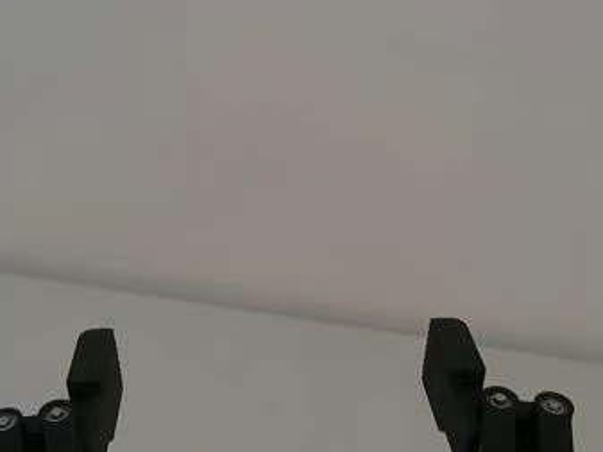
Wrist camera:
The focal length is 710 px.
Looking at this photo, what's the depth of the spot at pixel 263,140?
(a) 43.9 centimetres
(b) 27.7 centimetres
a
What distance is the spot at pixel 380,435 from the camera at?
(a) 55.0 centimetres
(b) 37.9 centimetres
b
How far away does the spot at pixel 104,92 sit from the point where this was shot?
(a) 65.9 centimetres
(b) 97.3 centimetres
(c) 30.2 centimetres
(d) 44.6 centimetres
d
